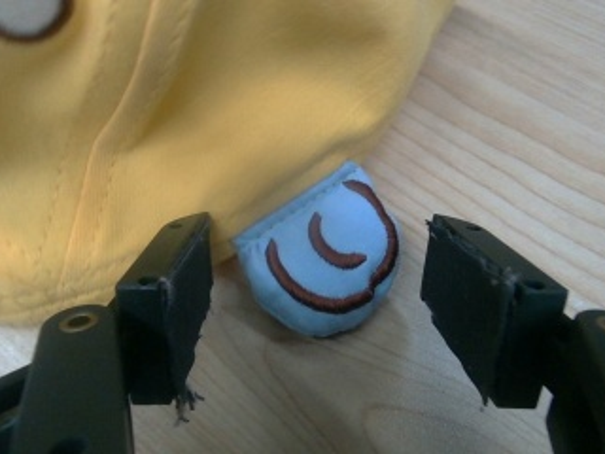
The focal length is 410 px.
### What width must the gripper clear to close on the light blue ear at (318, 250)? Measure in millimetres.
42 mm

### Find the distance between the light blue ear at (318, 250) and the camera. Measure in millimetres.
111 mm

